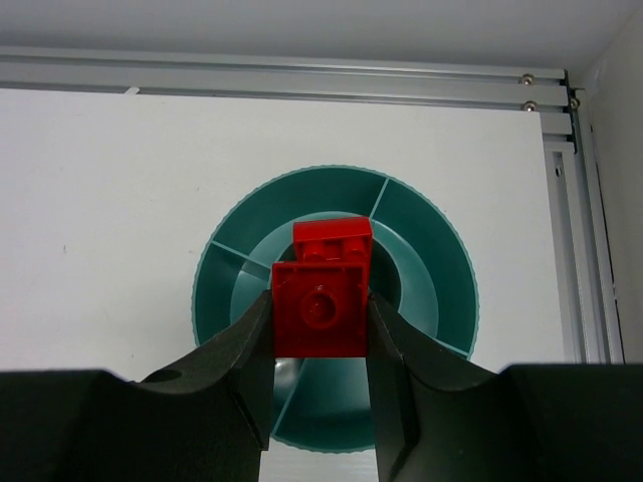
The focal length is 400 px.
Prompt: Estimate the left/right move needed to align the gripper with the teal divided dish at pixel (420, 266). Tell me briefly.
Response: About 6.6 cm to the right.

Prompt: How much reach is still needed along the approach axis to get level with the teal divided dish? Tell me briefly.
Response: Looks like 8.4 cm.

